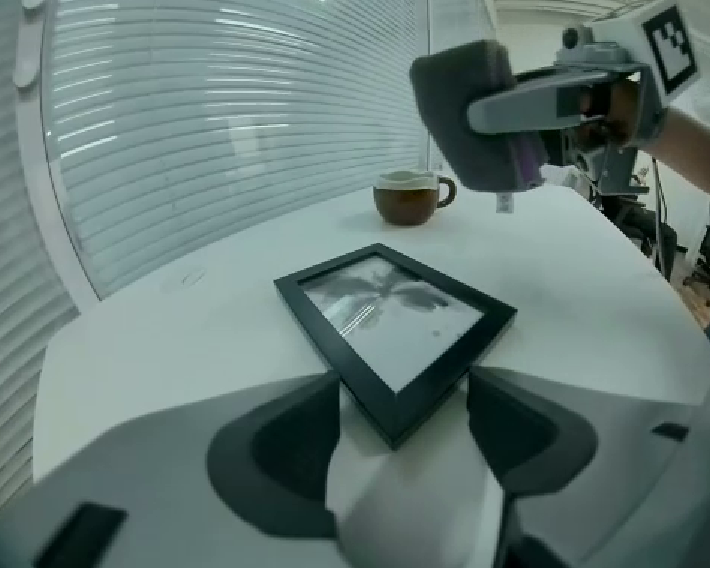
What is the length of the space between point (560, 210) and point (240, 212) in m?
0.630

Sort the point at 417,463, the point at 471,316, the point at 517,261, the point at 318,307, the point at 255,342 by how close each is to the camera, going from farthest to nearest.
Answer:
the point at 517,261
the point at 255,342
the point at 318,307
the point at 471,316
the point at 417,463

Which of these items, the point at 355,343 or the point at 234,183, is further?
the point at 234,183

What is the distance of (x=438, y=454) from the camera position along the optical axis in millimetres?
89

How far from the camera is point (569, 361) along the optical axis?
0.350 ft

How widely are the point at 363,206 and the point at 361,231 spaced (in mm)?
134

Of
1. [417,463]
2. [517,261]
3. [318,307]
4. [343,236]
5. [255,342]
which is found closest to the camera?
[417,463]

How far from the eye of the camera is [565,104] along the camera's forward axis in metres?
0.072

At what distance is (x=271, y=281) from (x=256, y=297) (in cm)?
2.6

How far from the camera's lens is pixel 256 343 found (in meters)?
0.164

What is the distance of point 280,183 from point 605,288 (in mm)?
508

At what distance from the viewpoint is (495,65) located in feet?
0.263

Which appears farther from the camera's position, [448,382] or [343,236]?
[343,236]

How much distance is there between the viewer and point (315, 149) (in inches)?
16.68

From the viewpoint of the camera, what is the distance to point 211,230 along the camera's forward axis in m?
0.329

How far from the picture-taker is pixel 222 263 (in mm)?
275

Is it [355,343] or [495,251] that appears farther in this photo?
[495,251]

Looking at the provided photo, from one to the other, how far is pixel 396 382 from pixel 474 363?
1.61 inches

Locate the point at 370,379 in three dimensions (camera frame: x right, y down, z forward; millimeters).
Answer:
(7, 46, 106)

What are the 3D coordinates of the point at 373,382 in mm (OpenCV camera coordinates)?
(8, 48, 105)

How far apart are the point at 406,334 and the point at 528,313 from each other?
0.112m

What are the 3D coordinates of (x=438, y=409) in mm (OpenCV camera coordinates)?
(36, 59, 94)

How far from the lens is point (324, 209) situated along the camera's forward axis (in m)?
0.429
